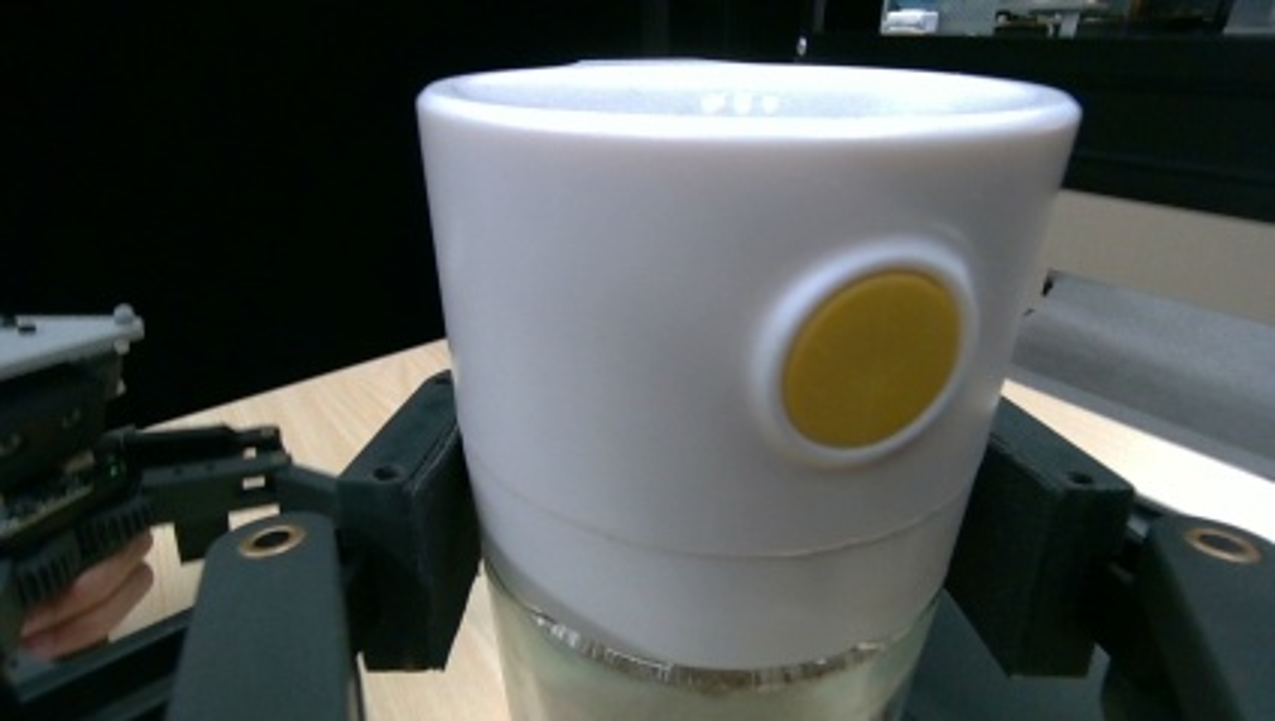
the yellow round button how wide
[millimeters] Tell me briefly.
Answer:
Close to 16 millimeters.
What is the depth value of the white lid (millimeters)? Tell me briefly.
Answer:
Close to 50 millimeters.
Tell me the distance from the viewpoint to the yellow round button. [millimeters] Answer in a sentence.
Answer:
It's about 53 millimeters away.
